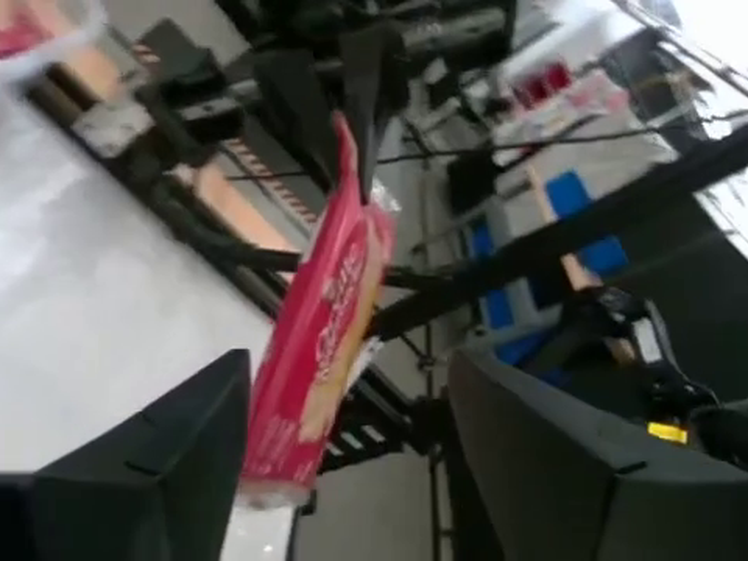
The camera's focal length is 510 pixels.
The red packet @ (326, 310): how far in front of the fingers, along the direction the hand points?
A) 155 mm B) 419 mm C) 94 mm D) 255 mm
C) 94 mm
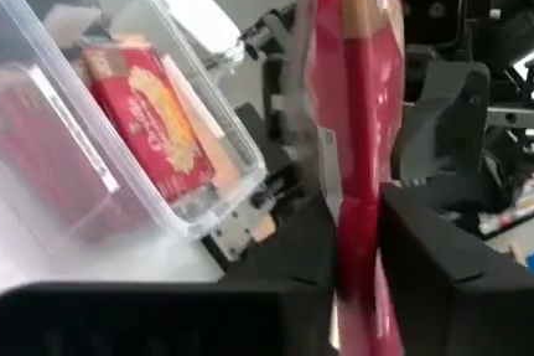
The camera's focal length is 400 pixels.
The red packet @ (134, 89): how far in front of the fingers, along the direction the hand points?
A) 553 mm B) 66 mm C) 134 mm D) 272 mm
D) 272 mm
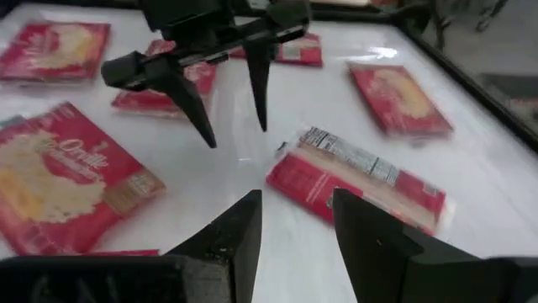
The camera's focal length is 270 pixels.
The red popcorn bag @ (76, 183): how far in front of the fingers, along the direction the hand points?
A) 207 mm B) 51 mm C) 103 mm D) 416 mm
C) 103 mm
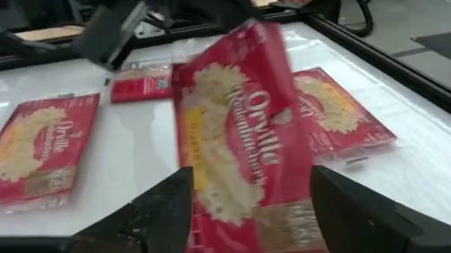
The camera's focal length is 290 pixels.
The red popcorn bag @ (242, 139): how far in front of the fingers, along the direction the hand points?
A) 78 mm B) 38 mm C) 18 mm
A) 78 mm
